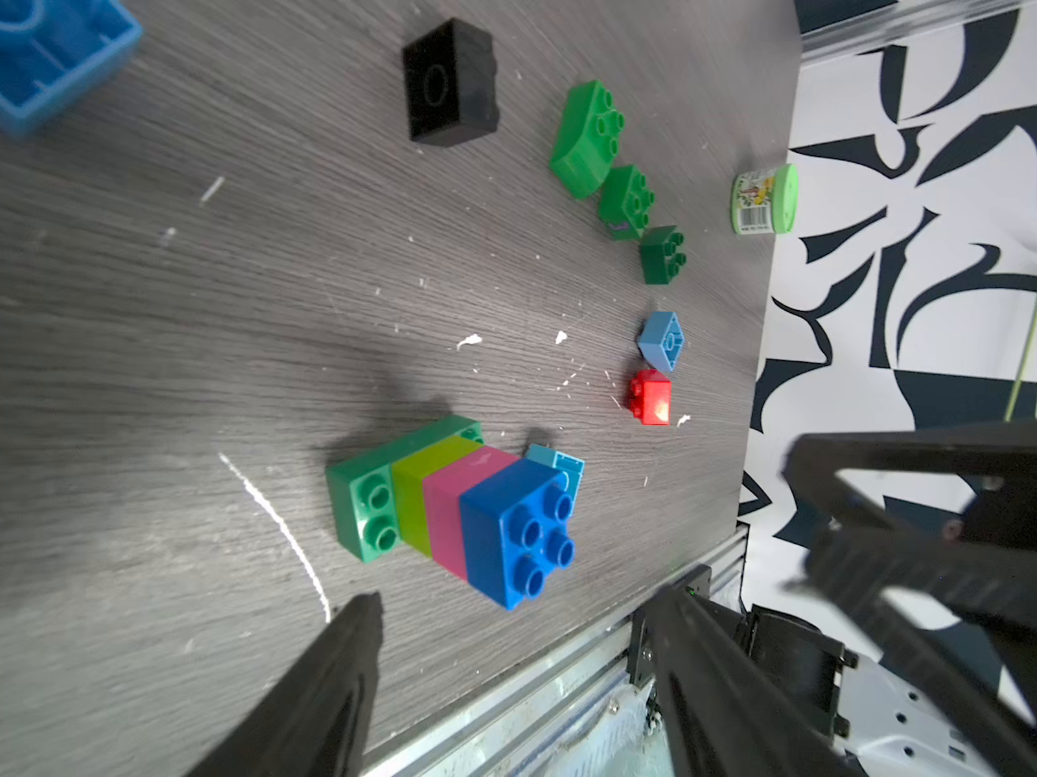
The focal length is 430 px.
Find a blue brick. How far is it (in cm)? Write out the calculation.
Pixel: (516, 511)
Edge pixels: (462, 539), (566, 529)
Span in pixels = sqrt((566 - 462)^2 + (539 - 529)^2) = 104 px
Actual span ≈ 3.5 cm
Distance = focal length * actual span / span in pixels = 430 * 3.5 / 104 = 14.5 cm
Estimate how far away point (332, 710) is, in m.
0.081
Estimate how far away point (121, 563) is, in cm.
12.1
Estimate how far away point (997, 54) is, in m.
0.582
